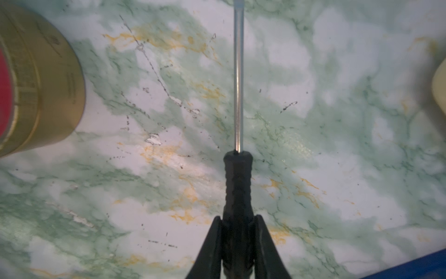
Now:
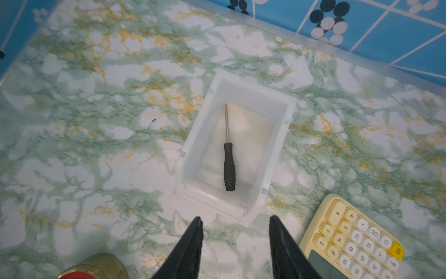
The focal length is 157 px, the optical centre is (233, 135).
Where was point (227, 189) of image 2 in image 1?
out of view
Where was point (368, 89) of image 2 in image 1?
out of view
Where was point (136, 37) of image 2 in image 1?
out of view
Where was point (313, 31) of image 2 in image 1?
out of view
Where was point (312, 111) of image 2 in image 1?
out of view
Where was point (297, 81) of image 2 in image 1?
out of view
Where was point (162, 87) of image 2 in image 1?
out of view
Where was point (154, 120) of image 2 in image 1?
out of view
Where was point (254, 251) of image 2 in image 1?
[347, 52]
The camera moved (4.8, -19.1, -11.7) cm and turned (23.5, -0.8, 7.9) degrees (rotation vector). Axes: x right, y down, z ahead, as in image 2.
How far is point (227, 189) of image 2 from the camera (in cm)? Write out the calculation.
Match in image 1: out of view, so can't triangulate
Depth by eye ~ 25.0 cm
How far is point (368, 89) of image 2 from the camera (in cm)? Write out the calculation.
Match in image 1: out of view, so can't triangulate
Depth by eye ~ 30.0 cm
